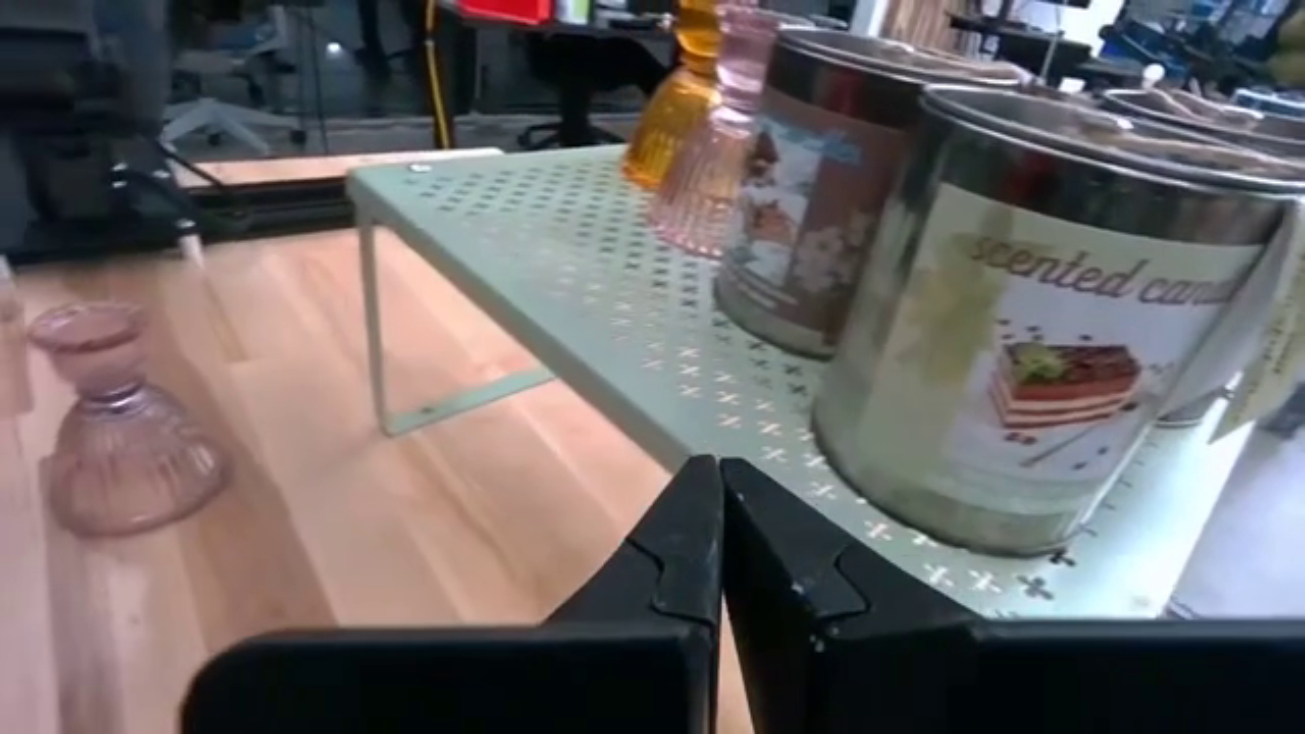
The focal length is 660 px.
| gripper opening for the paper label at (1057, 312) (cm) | 5.5 |
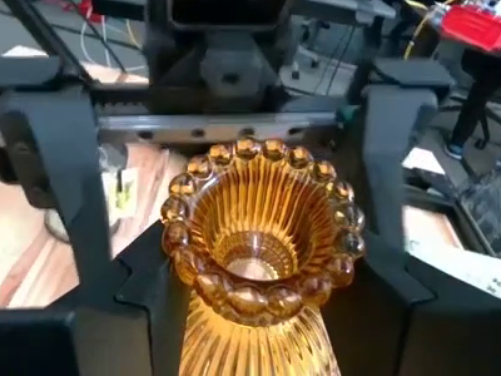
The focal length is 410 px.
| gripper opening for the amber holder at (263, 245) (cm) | 3.8 |
